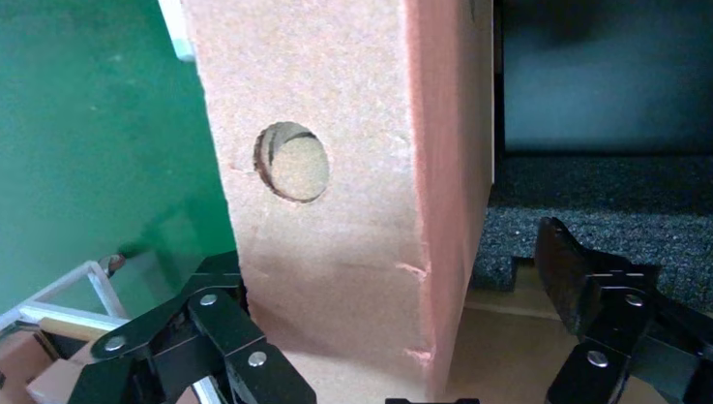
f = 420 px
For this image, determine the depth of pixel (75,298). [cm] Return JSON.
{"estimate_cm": 149.7}
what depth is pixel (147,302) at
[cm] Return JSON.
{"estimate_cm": 160.2}
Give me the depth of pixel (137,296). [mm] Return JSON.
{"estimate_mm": 1593}
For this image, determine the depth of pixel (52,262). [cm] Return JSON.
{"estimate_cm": 159.2}
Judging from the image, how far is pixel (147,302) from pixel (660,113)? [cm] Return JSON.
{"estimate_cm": 170.2}
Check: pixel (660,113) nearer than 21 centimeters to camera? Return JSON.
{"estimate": false}
